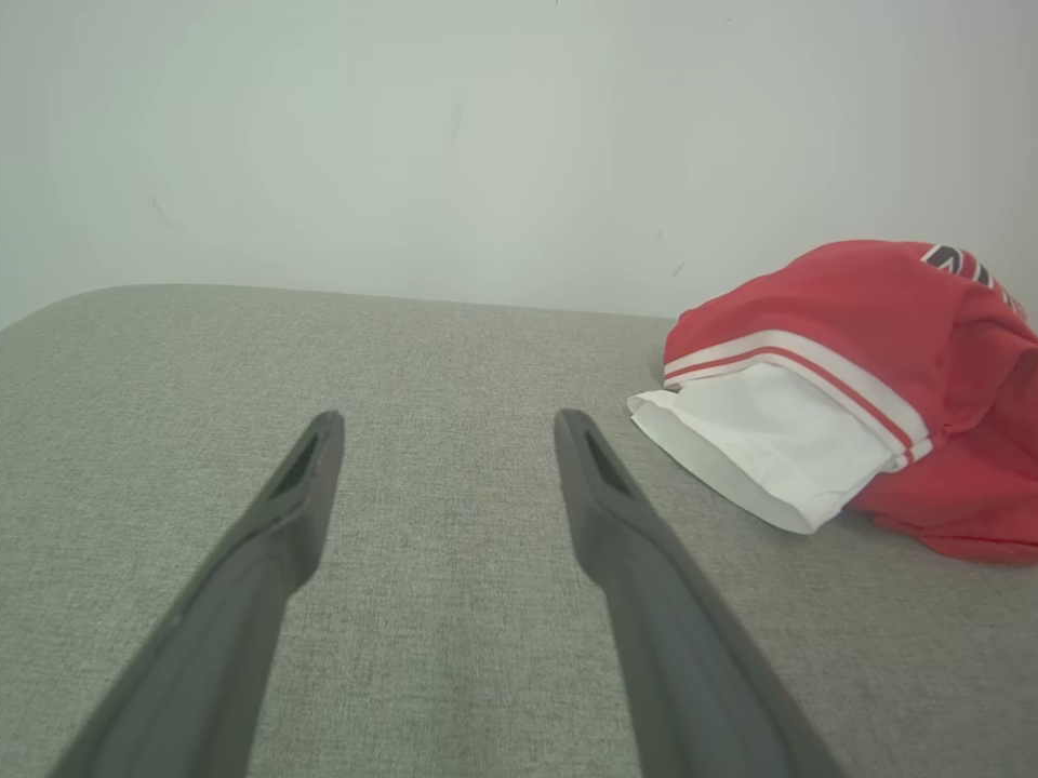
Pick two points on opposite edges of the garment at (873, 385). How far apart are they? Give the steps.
Actual size ≈ 12.1 cm
Opposite edges: (855, 508), (896, 242)
Apparent size = √((896 − 855)² + (508 − 242)²) = 269 px
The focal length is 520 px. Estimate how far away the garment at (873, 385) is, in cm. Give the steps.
Distance = focal length × actual size / apparent size = 520 × 12.1 / 269 = 23.4 cm
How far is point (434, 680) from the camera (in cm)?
17.5
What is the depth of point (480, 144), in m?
0.536
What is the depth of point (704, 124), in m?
0.526
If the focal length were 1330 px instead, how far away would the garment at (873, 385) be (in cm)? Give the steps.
Distance = focal length × actual size / apparent size = 1330 × 12.1 / 269 = 59.8 cm
